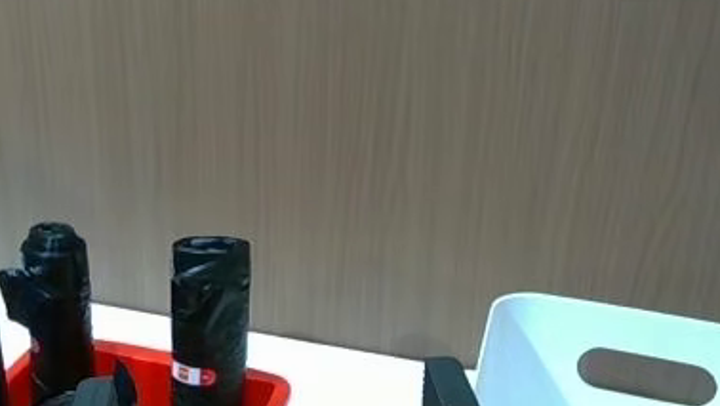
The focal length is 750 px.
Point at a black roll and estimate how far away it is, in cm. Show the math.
Pixel: (208, 263)
Edges: (174, 372), (242, 372)
Size in pixels = 242 - 174 = 68 px
Real size: about 4.0 cm
Depth = focal length * real size / size in pixels = 750 * 4.0 / 68 = 44.1 cm
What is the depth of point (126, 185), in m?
0.657
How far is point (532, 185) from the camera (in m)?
0.552
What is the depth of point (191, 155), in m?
0.629
